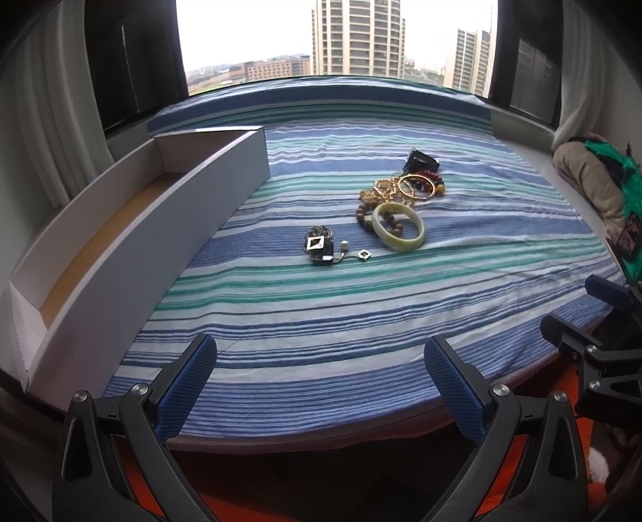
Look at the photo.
Depth-wise, of the spot at x=183, y=115 and the spot at x=299, y=417, the nearer is the spot at x=299, y=417.
Looking through the camera, the spot at x=502, y=105 is about 28.3in away.
Comparing the spot at x=183, y=111 with the spot at x=471, y=359, the nearer to the camera is the spot at x=471, y=359.
